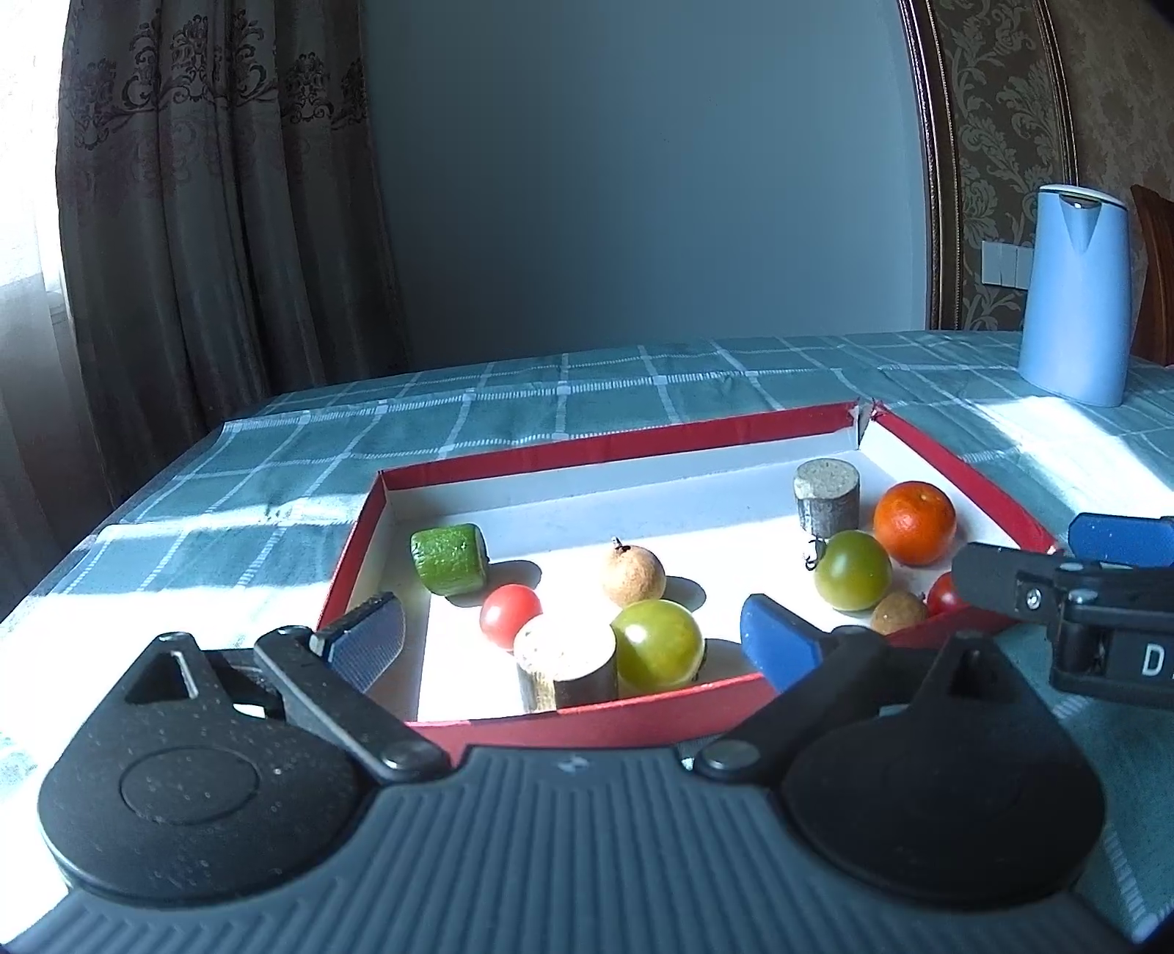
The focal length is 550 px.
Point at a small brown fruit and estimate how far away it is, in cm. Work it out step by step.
Location: (633, 574)
Endpoints: (603, 567), (665, 589)
Span in the image = √((665 - 603)² + (589 - 567)²) = 66 px
True span ≈ 2.8 cm
Depth = focal length · true span / span in the image = 550 · 2.8 / 66 = 23.3 cm
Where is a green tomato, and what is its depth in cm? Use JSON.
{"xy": [658, 634], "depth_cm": 17.5}
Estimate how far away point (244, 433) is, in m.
0.521
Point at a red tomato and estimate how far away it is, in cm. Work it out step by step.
Location: (511, 604)
Endpoints: (488, 637), (527, 587)
Span in the image = √((527 - 488)² + (637 - 587)²) = 63 px
True span ≈ 2.6 cm
Depth = focal length · true span / span in the image = 550 · 2.6 / 63 = 22.7 cm
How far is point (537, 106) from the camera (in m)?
1.028
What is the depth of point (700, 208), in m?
1.043
